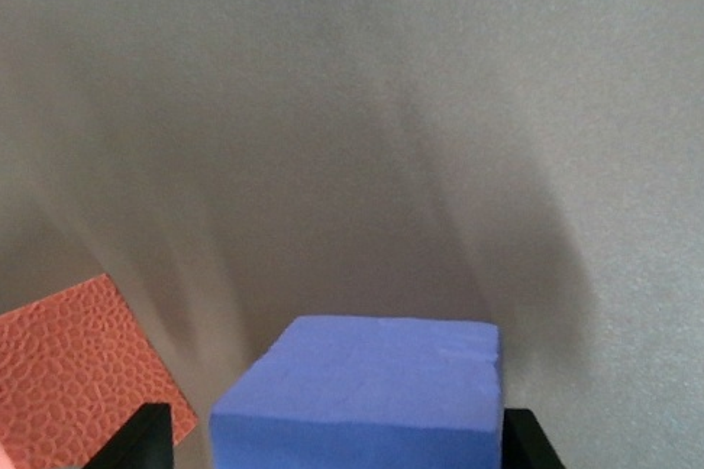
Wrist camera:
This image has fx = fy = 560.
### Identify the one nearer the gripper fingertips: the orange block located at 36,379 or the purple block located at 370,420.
The purple block.

